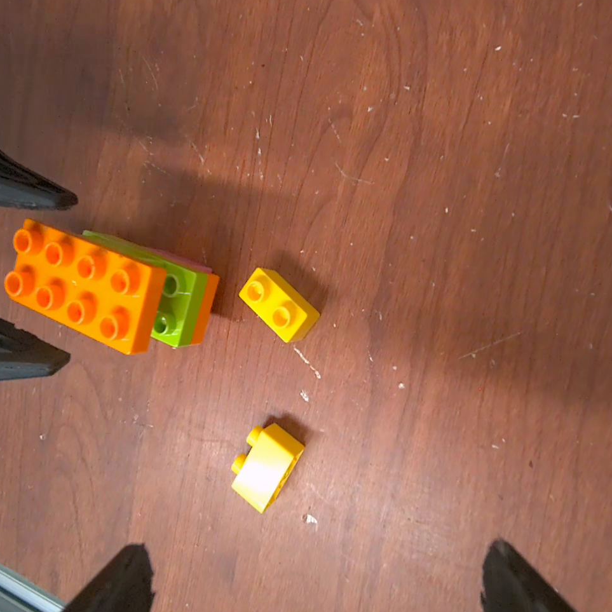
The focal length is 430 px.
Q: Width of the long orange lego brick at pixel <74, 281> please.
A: 32 mm
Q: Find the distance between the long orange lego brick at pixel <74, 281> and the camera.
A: 168 mm from the camera.
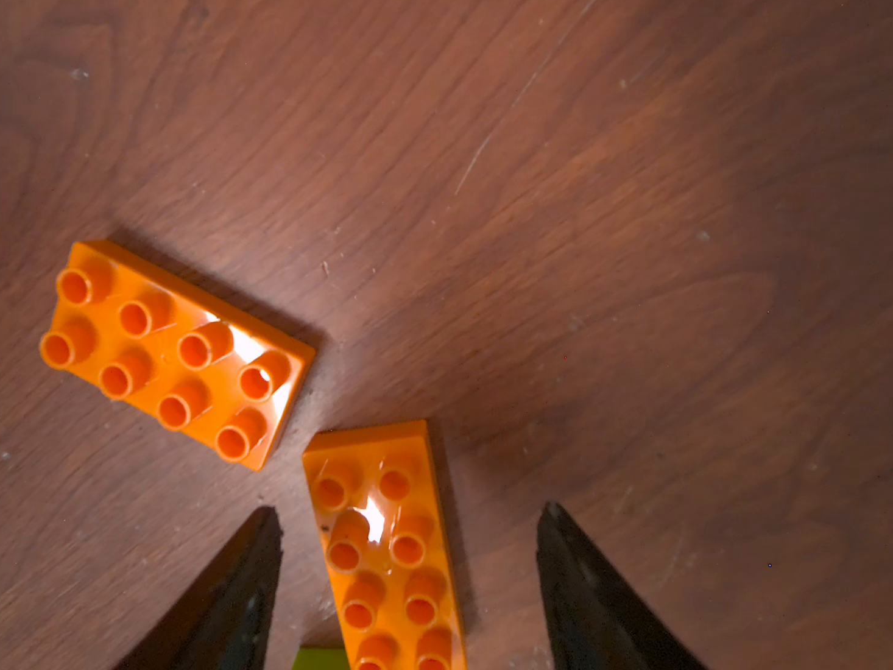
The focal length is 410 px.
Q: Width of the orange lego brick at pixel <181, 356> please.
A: 35 mm
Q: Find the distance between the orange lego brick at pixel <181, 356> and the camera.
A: 100 mm from the camera.
